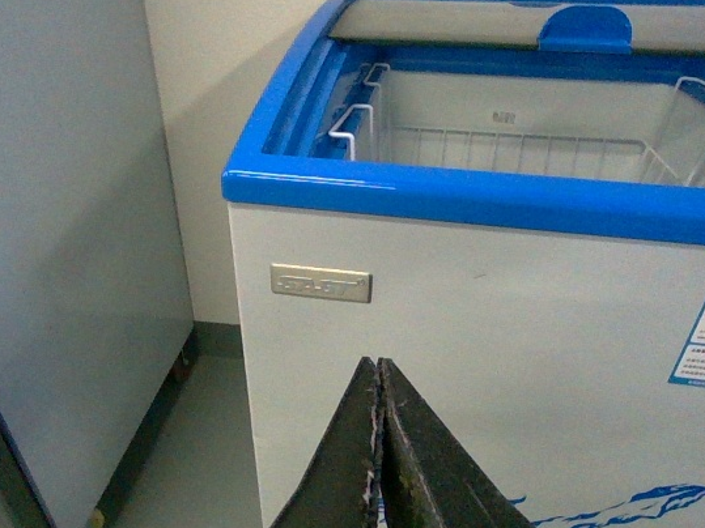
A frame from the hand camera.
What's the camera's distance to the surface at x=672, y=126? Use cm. The camera is 72.3 centimeters from the surface at x=672, y=126.
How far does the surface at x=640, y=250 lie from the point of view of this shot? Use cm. I'd say 32.0 centimeters.
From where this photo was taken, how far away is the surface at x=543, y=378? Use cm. 38.0 centimeters from the camera.
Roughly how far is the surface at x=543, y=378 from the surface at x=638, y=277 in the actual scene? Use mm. About 98 millimeters.
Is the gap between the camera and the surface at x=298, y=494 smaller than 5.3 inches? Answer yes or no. yes
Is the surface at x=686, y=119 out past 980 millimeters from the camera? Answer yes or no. no
